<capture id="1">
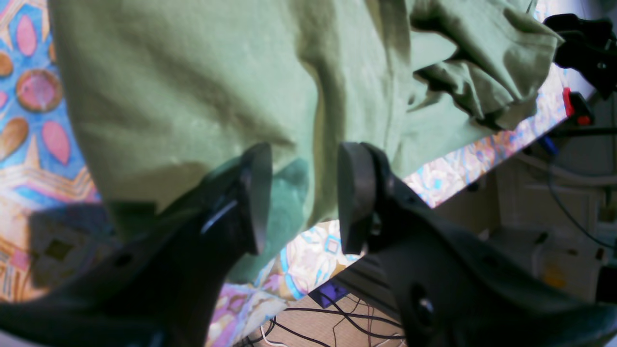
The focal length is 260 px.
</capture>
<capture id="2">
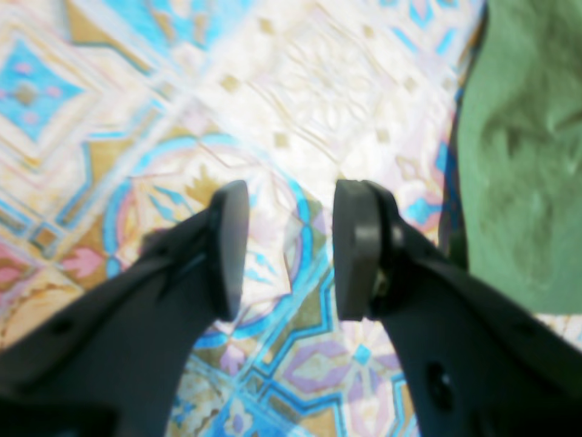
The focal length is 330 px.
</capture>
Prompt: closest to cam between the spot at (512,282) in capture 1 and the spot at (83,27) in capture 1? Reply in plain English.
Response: Closer: the spot at (512,282) in capture 1

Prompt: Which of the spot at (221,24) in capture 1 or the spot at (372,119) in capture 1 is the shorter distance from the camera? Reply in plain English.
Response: It's the spot at (221,24) in capture 1.

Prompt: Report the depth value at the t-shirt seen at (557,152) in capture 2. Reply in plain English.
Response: Depth: 18.0 cm.

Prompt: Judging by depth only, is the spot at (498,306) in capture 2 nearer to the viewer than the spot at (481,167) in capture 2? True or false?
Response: true

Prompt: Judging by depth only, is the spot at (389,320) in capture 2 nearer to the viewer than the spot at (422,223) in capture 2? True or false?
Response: true

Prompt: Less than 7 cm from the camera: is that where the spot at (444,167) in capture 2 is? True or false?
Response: false

